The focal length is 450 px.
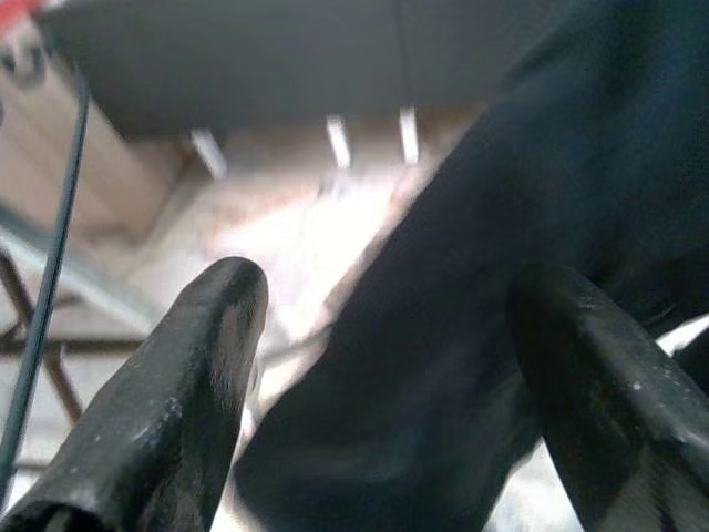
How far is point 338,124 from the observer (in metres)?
1.03

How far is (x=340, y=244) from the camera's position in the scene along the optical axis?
1025mm

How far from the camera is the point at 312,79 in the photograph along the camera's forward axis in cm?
90.0

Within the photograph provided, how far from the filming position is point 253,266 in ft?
0.33

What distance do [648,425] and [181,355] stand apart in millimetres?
63

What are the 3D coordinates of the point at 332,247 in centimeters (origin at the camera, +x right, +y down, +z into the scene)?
(-6.1, -3.4, 102.2)

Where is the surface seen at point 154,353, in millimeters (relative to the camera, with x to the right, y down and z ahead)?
(-30, 13, 64)

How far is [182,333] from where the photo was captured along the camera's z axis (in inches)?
2.60

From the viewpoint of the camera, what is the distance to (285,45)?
0.85 metres

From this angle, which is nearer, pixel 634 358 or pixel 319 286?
pixel 634 358

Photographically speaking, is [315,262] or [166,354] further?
[315,262]

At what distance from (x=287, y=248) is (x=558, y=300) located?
986 millimetres

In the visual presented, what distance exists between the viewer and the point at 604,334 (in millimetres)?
67

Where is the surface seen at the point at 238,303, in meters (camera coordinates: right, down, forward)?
(-0.022, 0.007, 0.081)

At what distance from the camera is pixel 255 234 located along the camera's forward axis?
3.575 feet

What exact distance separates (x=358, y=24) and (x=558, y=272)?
86.0 cm

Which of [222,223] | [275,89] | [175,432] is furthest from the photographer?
[222,223]

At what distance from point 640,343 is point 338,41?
35.17 inches

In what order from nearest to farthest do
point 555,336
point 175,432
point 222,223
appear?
point 175,432 → point 555,336 → point 222,223

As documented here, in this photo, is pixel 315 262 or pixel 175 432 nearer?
pixel 175 432

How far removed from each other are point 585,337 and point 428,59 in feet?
2.91

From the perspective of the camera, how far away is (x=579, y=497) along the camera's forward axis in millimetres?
70

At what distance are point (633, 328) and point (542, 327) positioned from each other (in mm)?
17
